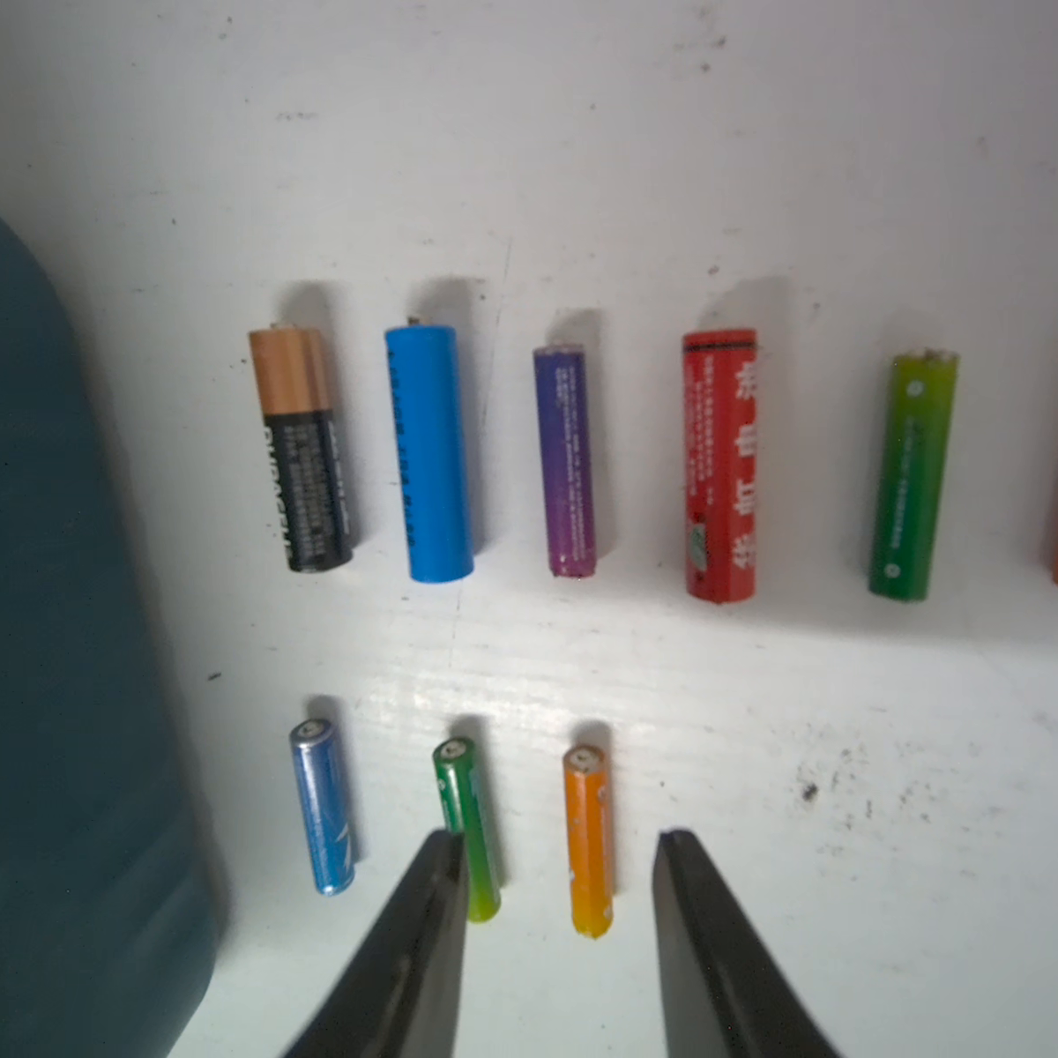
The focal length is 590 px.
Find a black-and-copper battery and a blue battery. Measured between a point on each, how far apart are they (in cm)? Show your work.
Black-and-copper battery: pixel (289, 354), depth ≈ 11.9 cm
Blue battery: pixel (418, 346), depth ≈ 11.3 cm
Gap in the image plane ≈ 2.7 cm
Depth gap = 11.9 − 11.3 = 0.6 cm
Distance = √(gap in the image plane² + depth gap²) = √(2.7² + 0.6²) = 2.8 cm
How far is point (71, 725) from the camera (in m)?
0.127
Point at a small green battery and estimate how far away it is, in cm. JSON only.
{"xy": [924, 372], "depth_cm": 10.3}
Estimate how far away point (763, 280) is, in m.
0.111
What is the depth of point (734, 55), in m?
0.104
